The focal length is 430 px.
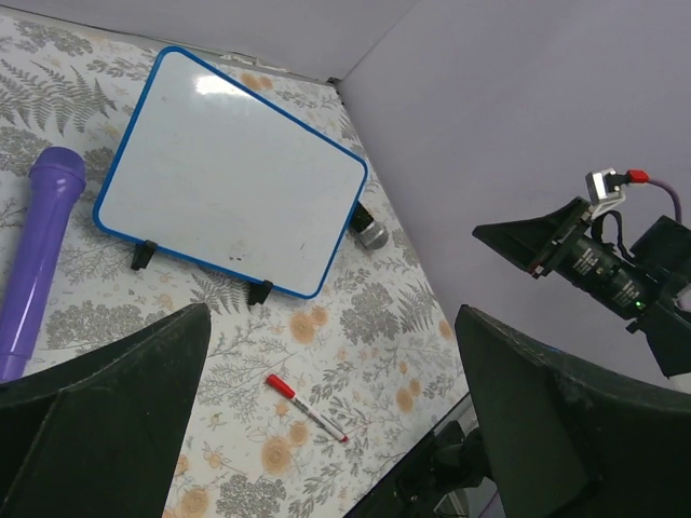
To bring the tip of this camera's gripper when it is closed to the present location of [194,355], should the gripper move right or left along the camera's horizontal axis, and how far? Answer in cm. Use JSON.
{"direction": "left", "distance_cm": 4.4}

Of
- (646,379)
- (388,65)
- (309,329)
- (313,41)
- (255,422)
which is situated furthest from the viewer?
(388,65)

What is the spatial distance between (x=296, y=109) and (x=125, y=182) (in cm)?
44.7

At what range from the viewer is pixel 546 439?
8.6cm

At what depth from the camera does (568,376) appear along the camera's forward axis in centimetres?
8.2

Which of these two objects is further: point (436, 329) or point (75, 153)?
point (436, 329)

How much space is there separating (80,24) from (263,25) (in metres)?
0.290

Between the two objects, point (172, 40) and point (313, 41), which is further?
point (313, 41)

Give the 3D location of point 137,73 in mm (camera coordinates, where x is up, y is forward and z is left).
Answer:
(263, 583, 277)

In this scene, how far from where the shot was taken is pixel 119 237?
1.542 feet

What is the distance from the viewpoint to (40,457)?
6.4cm

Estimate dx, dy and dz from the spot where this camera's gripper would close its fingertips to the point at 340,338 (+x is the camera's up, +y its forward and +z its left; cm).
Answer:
(-9.6, 49.0, -0.7)

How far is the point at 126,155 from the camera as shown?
43.6 centimetres

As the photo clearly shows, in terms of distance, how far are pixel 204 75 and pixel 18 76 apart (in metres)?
0.212

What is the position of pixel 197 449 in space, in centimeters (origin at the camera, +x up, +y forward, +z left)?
(-19.3, 43.5, 14.5)

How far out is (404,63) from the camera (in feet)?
2.891

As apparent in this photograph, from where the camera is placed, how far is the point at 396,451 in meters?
0.621

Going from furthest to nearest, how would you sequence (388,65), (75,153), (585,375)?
(388,65)
(75,153)
(585,375)

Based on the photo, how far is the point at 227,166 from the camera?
494 millimetres

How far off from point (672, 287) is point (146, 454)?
0.545 metres

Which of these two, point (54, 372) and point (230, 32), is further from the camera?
point (230, 32)

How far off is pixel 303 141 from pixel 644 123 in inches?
21.14

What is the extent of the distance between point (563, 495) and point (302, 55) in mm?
905

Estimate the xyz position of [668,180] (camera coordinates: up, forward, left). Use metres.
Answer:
(0.127, 0.646, -0.513)

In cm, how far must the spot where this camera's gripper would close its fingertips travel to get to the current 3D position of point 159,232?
37.9

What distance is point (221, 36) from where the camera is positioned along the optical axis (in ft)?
2.342

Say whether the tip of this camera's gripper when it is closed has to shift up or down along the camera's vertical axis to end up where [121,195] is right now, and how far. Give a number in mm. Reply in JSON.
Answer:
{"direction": "up", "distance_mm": 88}
